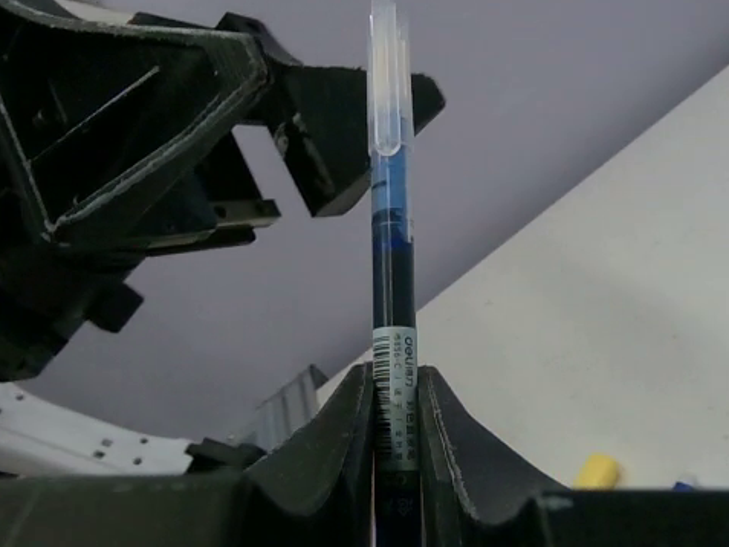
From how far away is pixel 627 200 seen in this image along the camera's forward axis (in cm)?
62.7

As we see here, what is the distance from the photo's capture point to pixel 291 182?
689 millimetres

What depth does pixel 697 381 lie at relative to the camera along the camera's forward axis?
0.418 m

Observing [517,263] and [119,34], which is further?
[517,263]

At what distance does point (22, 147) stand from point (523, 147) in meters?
0.636

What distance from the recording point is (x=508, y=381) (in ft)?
1.783

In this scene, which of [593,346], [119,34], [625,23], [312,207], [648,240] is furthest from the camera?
[625,23]

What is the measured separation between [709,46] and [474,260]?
0.397 m

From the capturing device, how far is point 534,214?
762 millimetres

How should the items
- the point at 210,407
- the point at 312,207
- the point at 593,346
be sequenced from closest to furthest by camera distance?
the point at 312,207, the point at 593,346, the point at 210,407

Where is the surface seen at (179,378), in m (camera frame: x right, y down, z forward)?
(-0.228, 0.129, 0.755)

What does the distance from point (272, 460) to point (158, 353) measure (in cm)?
69.4

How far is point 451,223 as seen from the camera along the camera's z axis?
0.746m

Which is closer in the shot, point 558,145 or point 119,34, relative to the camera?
point 119,34

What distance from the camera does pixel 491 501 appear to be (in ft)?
0.226

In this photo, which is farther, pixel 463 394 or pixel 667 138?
pixel 667 138

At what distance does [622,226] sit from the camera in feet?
1.968

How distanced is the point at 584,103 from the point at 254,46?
66.9 cm

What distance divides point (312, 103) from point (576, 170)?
602 millimetres

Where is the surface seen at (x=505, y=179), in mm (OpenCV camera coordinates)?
(174, -116, 737)

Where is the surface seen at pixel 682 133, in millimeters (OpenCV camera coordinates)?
(357, -157, 653)

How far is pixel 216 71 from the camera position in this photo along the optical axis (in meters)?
0.144

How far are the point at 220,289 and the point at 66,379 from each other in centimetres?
21.2
